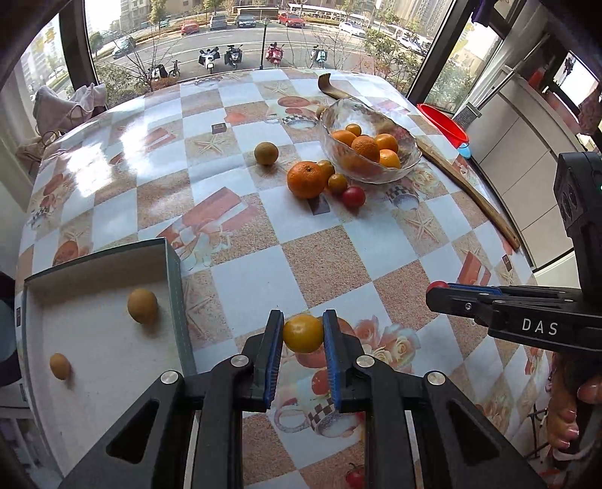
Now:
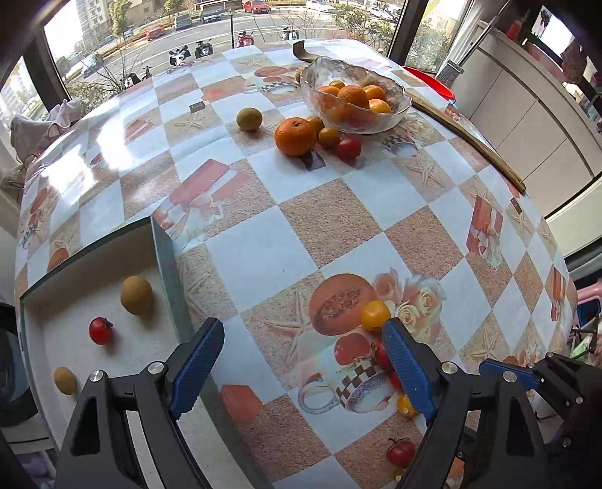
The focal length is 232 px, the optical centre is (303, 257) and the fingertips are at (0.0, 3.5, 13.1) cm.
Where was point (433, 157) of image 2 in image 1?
[432, 212]
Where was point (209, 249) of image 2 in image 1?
[214, 275]
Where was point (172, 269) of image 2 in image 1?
[179, 289]
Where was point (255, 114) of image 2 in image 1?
[271, 150]
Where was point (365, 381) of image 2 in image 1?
[335, 411]
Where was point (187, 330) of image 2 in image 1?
[186, 344]
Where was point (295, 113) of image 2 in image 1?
[309, 154]
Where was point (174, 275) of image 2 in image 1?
[179, 295]
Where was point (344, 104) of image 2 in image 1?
[356, 155]
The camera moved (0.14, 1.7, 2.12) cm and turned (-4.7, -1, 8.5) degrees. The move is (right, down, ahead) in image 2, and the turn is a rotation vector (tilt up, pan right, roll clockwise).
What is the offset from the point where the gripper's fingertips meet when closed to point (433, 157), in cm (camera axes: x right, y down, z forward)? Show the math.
Same point in image 1: (432, 212)
Lens distortion: too large to triangulate
Estimated depth ≈ 23.2 cm
Right of the camera ≈ 15.8 cm
Down from the camera ≈ -12.1 cm
From the fingertips = (right, down, depth) − fingertips = (15.8, -12.1, 23.2) − (0.0, 3.5, 13.1) = (15.8, -15.6, 10.1) cm
Between the fingers? no
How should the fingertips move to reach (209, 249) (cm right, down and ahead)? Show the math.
Same point in image 1: (214, 275)
Lens distortion: too large to triangulate
Estimated depth ≈ 16.9 cm
Right of the camera ≈ -7.2 cm
Down from the camera ≈ -0.6 cm
From the fingertips = (right, down, depth) − fingertips = (-7.2, -0.6, 16.9) − (0.0, 3.5, 13.1) = (-7.2, -4.1, 3.8) cm
Between the fingers? no
